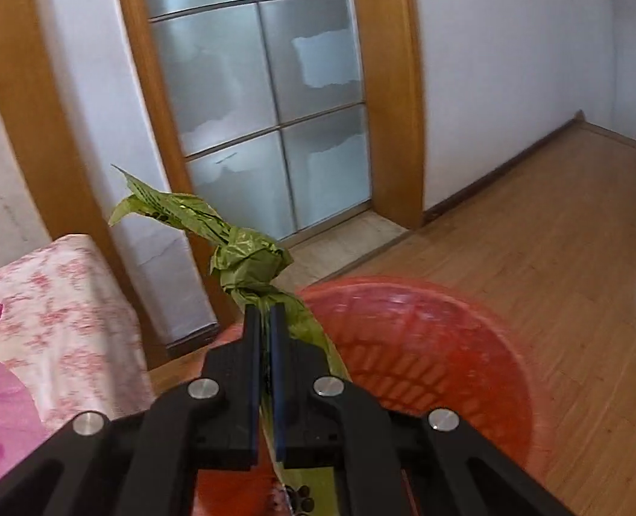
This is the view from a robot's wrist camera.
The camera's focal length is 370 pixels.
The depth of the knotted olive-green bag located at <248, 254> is 131 mm.
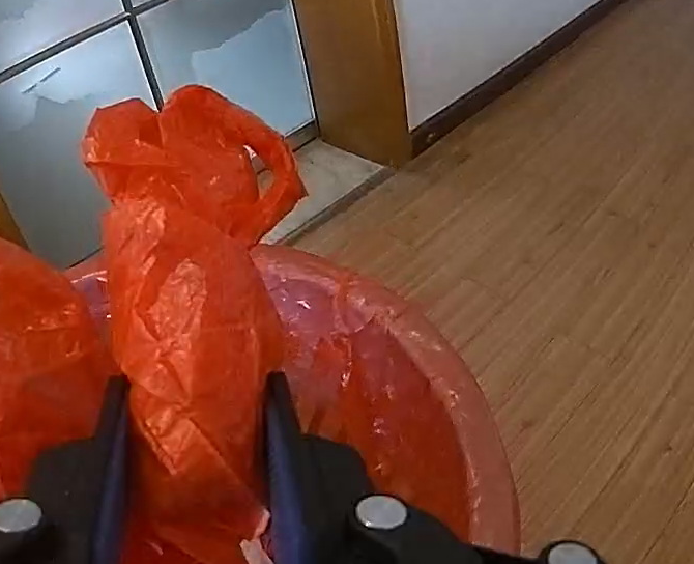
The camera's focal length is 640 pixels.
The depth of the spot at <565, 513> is 936 mm.
